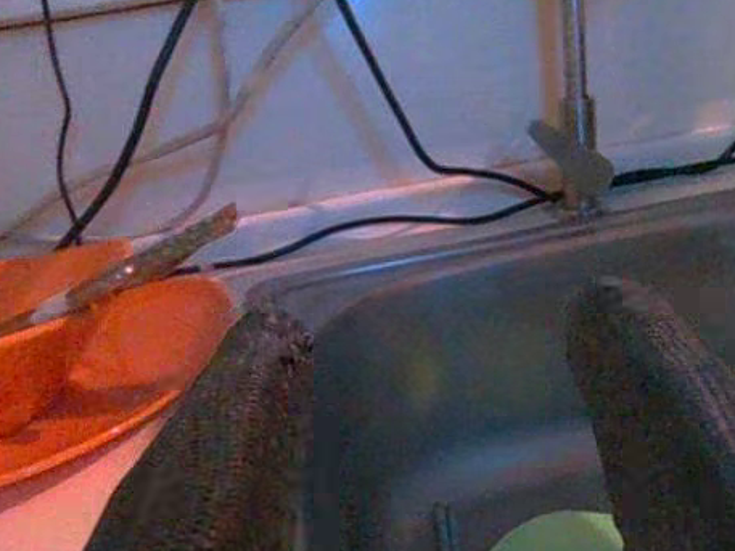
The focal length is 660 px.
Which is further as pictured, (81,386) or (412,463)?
(412,463)

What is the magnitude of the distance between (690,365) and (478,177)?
46.3 cm

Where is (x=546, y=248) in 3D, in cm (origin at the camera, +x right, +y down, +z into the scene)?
(12.7, -1.9, 46.0)

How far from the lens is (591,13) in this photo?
0.504 meters

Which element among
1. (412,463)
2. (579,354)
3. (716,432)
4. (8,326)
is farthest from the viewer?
(412,463)

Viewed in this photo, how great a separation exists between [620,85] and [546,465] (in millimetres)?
311

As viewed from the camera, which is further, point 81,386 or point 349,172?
point 349,172

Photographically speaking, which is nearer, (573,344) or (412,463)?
(573,344)

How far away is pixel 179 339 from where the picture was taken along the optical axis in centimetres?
37.0

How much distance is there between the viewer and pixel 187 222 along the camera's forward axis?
0.516 m

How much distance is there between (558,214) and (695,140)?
0.156 meters

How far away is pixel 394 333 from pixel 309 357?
34.9 cm

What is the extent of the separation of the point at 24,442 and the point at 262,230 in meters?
0.252

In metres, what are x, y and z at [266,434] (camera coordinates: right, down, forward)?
(-0.011, 0.018, 0.075)

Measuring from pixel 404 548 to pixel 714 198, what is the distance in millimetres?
346

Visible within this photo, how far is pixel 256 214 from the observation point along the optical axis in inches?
20.56

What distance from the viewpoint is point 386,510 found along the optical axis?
1.411ft

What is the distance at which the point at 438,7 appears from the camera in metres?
0.482

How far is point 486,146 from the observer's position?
523 millimetres

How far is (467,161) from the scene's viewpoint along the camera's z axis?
20.68 inches

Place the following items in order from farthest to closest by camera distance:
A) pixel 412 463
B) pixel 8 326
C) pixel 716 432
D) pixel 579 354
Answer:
pixel 412 463, pixel 8 326, pixel 579 354, pixel 716 432

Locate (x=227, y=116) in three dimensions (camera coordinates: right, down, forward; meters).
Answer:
(-0.103, -0.117, 0.487)

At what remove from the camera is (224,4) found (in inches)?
17.79
